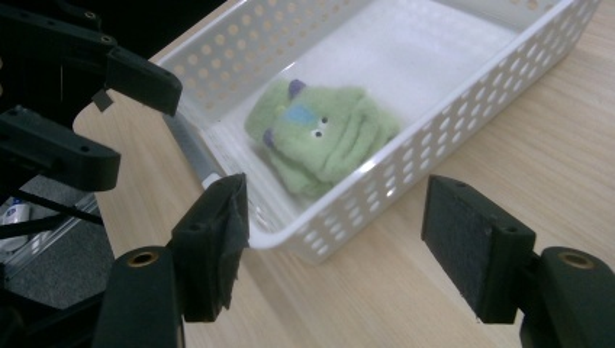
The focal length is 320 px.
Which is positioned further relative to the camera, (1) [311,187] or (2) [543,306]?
(1) [311,187]

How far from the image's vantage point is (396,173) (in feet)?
0.633

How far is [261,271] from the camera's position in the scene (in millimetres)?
237

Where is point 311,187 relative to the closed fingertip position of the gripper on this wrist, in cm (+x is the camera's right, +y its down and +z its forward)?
(-0.6, 0.4, 12.2)

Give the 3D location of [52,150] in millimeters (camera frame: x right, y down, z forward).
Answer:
(-93, -9, 115)

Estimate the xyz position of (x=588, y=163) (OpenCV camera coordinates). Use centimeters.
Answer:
(18.3, -0.7, 20.3)

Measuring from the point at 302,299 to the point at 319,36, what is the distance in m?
0.263

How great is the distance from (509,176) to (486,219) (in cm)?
17.5

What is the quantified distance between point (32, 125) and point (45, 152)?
1.1 cm

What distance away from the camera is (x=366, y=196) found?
0.619 feet

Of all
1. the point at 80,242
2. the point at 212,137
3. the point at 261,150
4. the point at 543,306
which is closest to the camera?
the point at 543,306

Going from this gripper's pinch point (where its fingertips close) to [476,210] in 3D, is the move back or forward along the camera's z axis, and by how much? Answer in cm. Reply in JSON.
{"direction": "back", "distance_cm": 3.9}

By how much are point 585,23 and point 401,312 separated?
0.234 m

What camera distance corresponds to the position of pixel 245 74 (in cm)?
32.0

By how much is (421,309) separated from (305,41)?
0.273 m

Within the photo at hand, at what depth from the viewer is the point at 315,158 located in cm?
21.7

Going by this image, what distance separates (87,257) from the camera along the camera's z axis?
1.157m

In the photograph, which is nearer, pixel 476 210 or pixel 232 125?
pixel 476 210

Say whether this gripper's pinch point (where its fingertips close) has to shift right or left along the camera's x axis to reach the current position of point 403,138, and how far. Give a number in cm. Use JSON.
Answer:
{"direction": "right", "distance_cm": 4.0}

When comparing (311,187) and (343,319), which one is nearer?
(343,319)

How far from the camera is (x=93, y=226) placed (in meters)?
1.217

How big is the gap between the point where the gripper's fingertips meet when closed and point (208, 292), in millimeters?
58

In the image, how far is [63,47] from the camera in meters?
0.157

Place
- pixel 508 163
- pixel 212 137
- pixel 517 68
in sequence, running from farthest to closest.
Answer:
pixel 212 137, pixel 508 163, pixel 517 68

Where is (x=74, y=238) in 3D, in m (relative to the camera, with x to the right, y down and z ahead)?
(-0.907, 0.253, 1.223)

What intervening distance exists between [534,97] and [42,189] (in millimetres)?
1786

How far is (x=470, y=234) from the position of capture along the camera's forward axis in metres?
0.075
